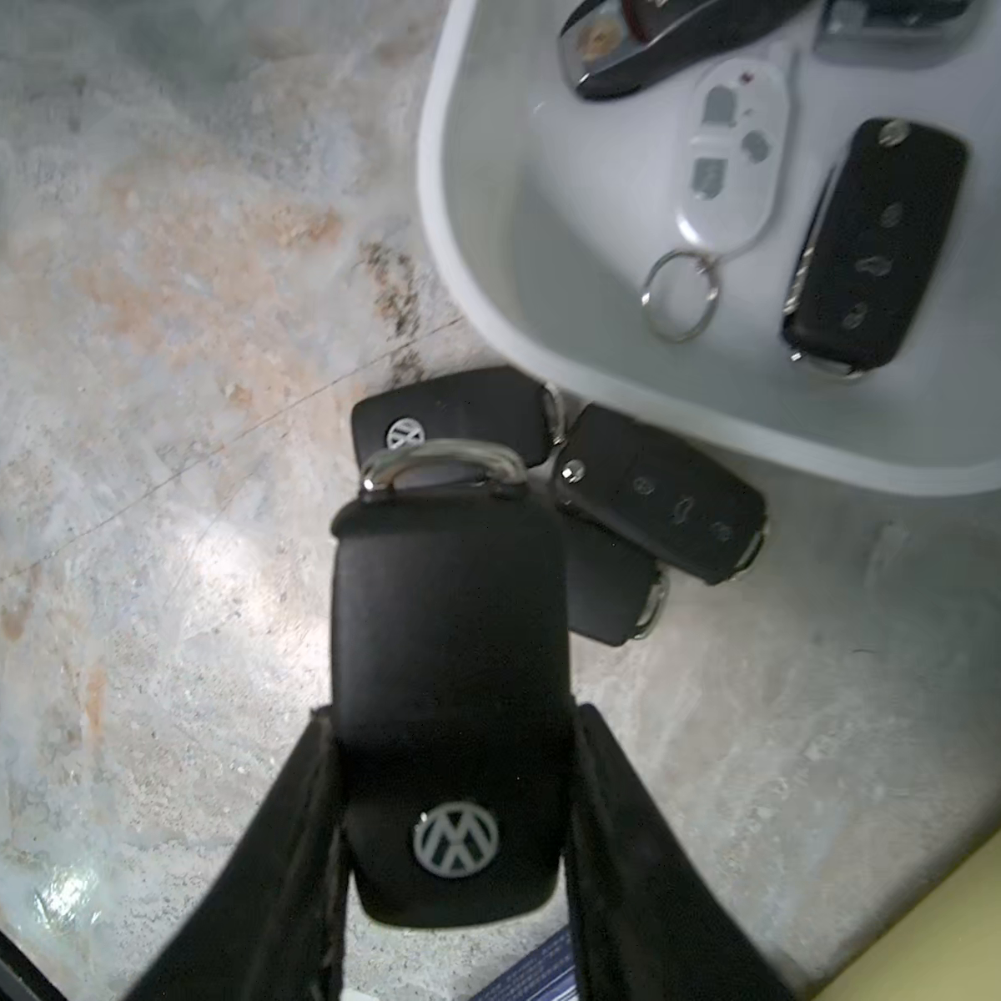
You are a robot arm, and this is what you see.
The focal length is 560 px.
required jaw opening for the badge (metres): 0.012
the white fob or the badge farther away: white fob
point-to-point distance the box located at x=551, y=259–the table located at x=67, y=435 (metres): 0.187
